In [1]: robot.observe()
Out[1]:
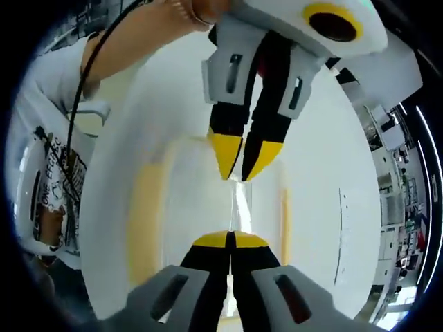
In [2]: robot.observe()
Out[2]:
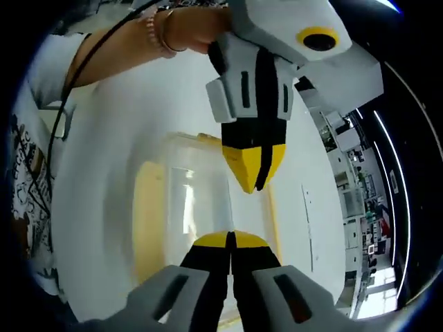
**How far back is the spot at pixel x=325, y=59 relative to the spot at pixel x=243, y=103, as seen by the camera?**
approx. 1829 mm

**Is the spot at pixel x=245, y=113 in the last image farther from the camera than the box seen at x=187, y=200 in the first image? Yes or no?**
no

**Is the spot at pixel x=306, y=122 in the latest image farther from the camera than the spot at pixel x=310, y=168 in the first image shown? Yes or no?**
yes

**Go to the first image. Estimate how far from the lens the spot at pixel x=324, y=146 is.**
approx. 362 mm

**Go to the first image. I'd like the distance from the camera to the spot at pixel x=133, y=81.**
approx. 224 mm

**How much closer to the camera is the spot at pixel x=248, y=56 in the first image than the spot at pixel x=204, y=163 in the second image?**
168 mm

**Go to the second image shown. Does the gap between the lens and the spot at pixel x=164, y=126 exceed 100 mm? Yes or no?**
yes

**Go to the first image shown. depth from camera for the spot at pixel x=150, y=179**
approx. 187 mm

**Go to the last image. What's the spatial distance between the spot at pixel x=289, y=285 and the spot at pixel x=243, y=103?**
approx. 108 mm

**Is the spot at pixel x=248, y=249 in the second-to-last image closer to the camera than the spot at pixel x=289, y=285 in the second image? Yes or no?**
no

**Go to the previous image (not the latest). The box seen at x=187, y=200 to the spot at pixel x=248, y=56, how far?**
approx. 185 mm

